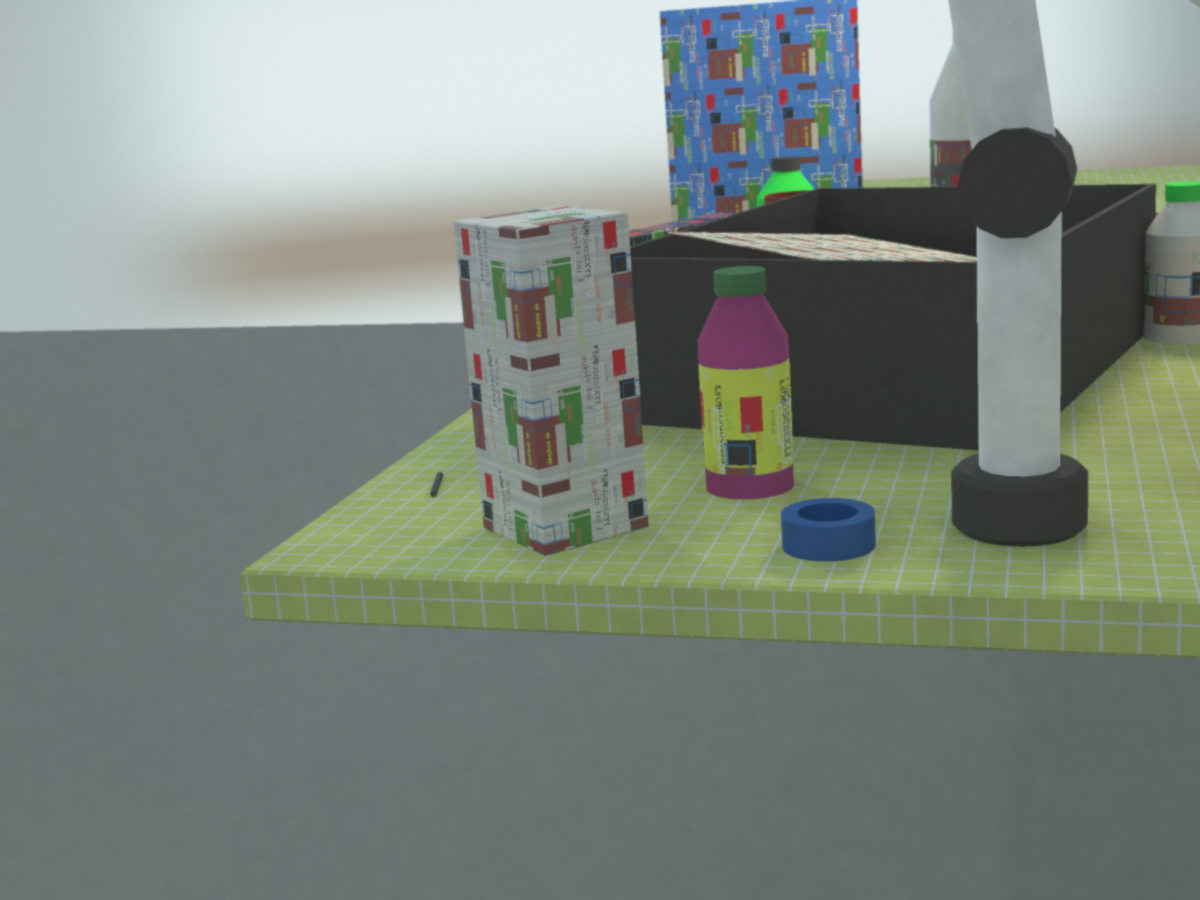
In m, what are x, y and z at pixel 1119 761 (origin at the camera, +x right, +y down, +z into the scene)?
(0.766, 0.459, 2.253)

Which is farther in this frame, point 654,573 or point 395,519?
point 395,519

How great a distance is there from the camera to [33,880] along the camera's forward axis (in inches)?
84.72

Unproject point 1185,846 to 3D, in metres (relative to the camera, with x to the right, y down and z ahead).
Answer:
(0.773, 0.523, 2.017)

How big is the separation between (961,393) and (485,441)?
31.2cm

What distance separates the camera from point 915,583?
2.477 ft

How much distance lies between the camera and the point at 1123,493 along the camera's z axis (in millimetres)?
866

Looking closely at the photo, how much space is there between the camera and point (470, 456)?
1047 mm

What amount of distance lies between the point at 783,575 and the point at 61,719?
86.74 inches

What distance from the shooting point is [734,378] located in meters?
0.89

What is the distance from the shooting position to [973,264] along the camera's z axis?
0.94 metres

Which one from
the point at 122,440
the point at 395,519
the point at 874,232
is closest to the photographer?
the point at 395,519

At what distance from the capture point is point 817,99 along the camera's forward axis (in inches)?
65.12

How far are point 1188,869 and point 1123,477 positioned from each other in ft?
4.18

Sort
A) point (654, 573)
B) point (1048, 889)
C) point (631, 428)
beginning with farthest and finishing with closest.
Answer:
point (1048, 889) > point (631, 428) > point (654, 573)

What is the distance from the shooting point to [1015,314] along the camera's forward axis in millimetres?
774

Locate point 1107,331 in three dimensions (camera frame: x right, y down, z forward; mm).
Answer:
(380, -89, 1144)

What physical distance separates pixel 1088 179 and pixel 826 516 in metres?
1.70

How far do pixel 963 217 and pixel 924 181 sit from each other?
118.4cm

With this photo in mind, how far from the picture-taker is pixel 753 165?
5.505 feet

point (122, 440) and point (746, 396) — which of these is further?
point (122, 440)

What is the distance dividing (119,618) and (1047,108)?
273.2cm
